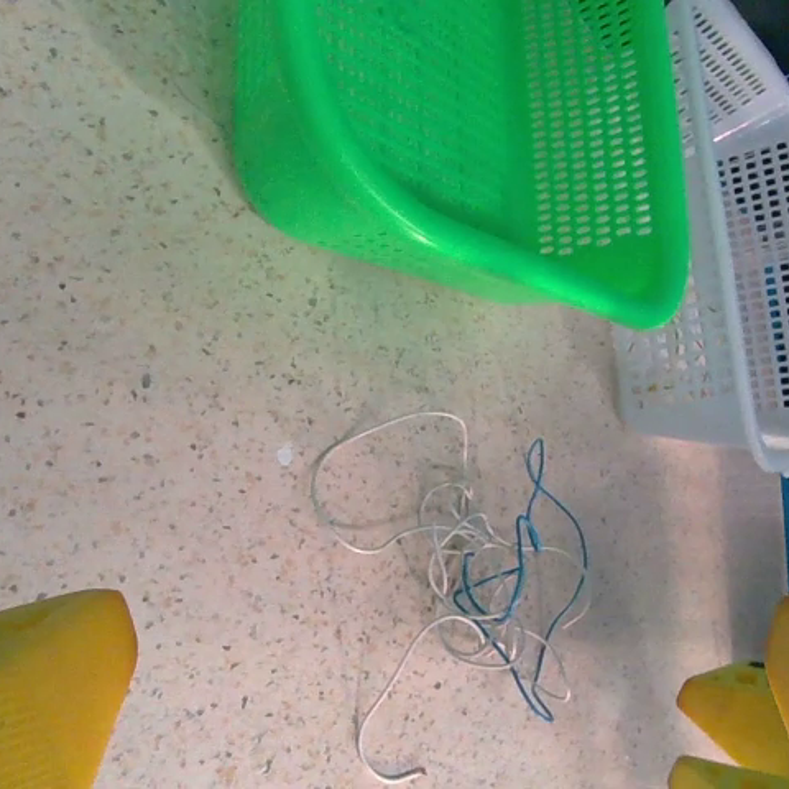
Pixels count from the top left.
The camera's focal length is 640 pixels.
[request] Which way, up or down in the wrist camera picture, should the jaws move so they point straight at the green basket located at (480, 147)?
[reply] Up
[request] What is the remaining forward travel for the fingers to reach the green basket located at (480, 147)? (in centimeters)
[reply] 35.0 cm
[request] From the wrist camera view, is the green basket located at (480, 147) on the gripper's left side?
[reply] No
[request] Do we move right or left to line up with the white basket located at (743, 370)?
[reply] Right
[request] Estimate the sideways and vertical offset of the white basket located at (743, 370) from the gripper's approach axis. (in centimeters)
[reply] Right 17.5 cm / down 8.7 cm
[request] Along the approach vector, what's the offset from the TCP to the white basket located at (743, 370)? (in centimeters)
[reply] 27.9 cm
